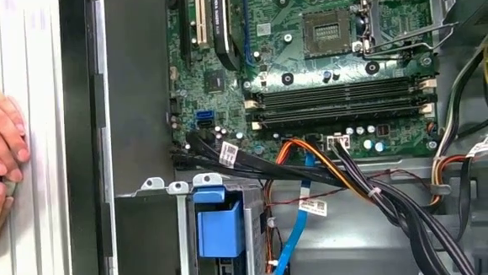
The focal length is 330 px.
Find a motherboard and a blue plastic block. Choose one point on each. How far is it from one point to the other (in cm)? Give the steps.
Motherboard: pixel (318, 59), depth ≈ 31.3 cm
Blue plastic block: pixel (221, 233), depth ≈ 19.0 cm
Offset in the image plane ≈ 17.2 cm
Depth offset = 31.3 − 19.0 = 12.3 cm
Distance = √(offset in the image plane² + depth offset²) = √(17.2² + 12.3²) = 21.1 cm
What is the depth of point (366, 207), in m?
0.320
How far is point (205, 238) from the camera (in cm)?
19.2
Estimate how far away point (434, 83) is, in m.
0.272
